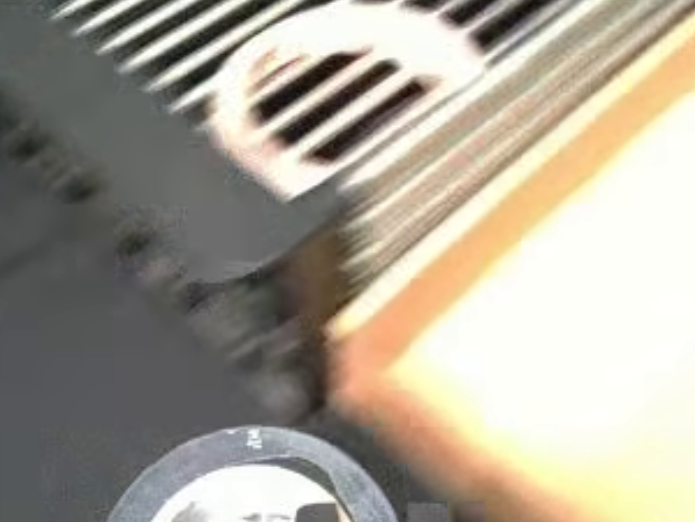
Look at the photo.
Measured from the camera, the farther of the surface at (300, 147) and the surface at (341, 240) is the surface at (300, 147).
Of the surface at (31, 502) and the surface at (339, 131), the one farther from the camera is the surface at (339, 131).
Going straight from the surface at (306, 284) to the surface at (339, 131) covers 13 centimeters.
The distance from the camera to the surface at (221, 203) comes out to 21 centimeters.
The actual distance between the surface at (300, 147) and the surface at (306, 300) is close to 12 centimeters.
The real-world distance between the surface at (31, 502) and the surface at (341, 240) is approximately 12 centimeters.
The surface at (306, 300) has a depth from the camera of 22 centimeters.
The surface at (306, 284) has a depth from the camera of 22 centimeters.
